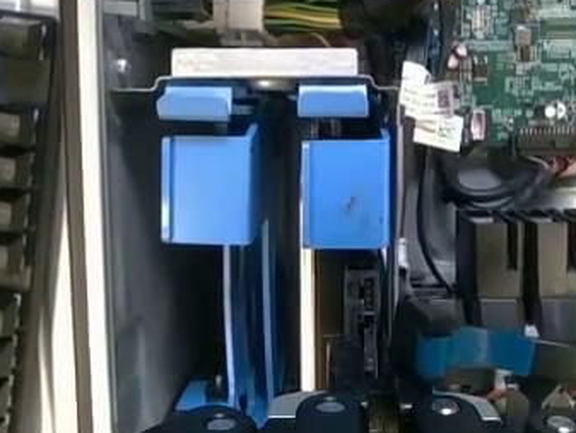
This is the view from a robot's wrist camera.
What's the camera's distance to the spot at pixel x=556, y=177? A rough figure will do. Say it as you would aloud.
thirty centimetres
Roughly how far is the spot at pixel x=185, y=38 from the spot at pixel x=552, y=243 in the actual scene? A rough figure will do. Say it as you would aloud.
fourteen centimetres
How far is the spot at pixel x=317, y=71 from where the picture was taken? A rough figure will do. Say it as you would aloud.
sixteen centimetres
